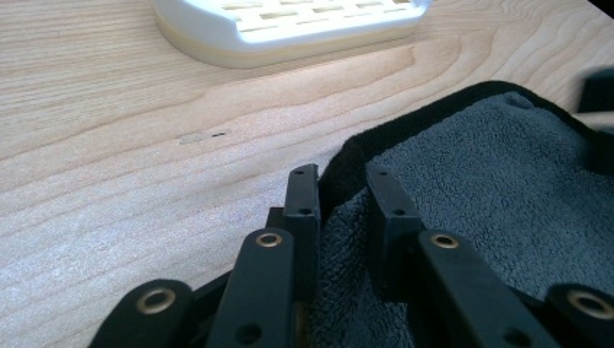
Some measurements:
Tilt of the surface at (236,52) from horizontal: 87 deg
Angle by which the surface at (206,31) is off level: 87 deg
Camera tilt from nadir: 36 deg
